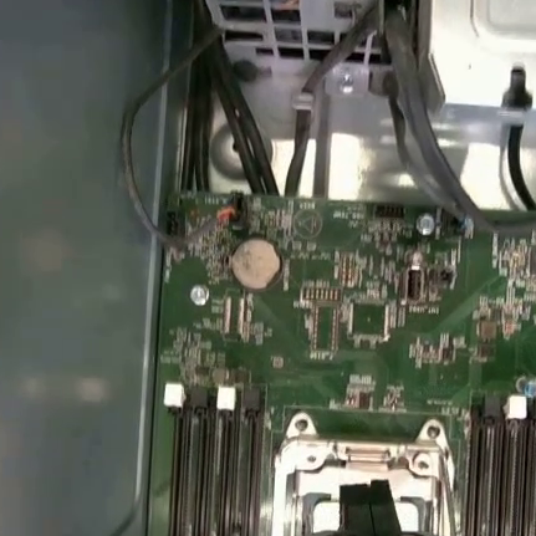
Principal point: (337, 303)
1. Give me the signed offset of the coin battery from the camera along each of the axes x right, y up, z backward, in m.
-0.034, 0.017, -0.204
